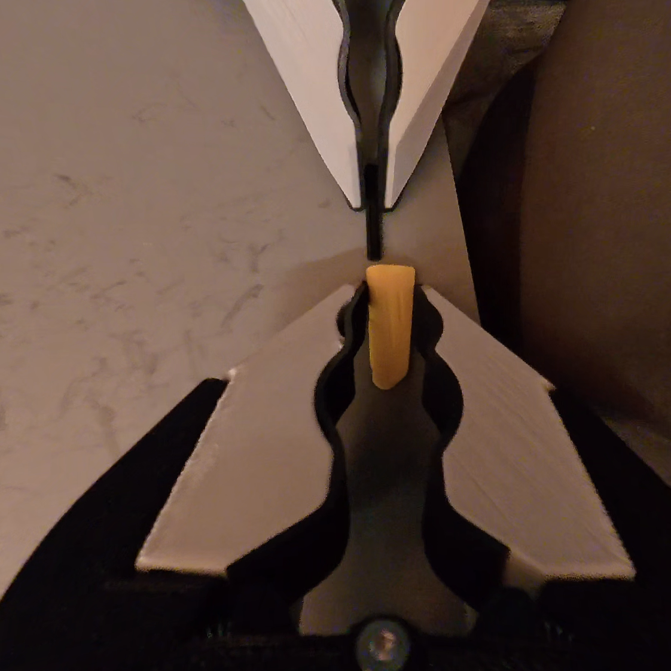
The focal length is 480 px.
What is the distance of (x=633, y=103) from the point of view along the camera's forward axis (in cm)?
11.3

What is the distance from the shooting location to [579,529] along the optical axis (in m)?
0.07

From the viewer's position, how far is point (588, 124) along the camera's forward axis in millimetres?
124

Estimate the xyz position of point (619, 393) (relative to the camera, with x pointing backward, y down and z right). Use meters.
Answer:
(-0.114, 0.014, 0.073)

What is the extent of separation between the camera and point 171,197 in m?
0.16

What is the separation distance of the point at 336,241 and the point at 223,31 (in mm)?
89

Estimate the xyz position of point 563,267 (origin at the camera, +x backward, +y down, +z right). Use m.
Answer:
(-0.128, -0.020, 0.065)

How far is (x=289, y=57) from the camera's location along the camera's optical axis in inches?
5.03

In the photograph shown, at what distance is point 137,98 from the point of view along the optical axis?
172 mm

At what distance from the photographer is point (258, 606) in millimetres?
60

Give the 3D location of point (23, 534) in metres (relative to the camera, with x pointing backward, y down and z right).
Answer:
(-0.140, 0.054, -0.082)

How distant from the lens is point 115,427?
0.15 meters

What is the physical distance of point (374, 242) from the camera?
0.15 m
